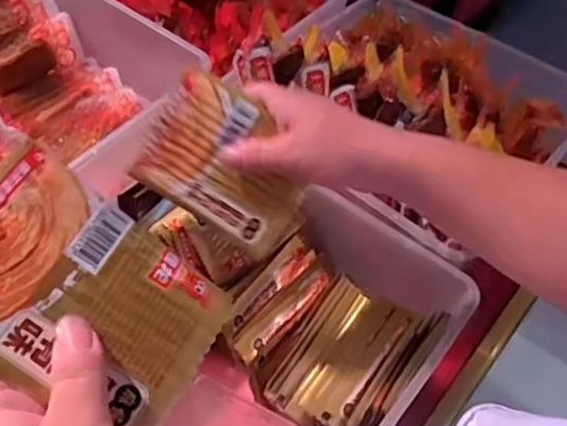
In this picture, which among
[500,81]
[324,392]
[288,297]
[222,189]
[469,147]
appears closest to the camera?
[469,147]

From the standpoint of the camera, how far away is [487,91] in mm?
743

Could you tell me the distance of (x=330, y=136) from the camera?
387 millimetres

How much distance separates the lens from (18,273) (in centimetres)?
24.0

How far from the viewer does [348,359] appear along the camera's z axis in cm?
50.9

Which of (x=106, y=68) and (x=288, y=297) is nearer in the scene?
(x=288, y=297)

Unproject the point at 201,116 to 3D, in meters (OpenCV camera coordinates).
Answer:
(-0.054, -0.064, 0.416)

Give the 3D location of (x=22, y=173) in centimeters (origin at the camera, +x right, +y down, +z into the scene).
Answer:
(-10.7, -1.6, 25.2)

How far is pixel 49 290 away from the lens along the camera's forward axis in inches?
9.60

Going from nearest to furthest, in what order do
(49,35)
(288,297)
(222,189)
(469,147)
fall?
(469,147), (222,189), (288,297), (49,35)

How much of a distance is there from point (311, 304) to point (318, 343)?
5.7cm

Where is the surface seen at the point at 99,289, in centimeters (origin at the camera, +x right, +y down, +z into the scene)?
(-7.5, 3.1, 25.2)

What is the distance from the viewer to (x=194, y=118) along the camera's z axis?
417 millimetres

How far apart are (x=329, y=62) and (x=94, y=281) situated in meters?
0.385

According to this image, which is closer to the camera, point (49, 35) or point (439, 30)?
point (49, 35)

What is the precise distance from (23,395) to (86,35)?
51.5cm

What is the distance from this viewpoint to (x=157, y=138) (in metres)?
0.422

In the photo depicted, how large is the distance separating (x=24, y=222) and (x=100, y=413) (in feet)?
0.277

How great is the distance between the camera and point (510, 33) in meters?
2.693

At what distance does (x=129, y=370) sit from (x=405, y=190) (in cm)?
20.9

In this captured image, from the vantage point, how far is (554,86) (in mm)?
702

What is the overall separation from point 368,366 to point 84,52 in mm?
439

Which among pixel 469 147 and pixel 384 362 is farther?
pixel 384 362
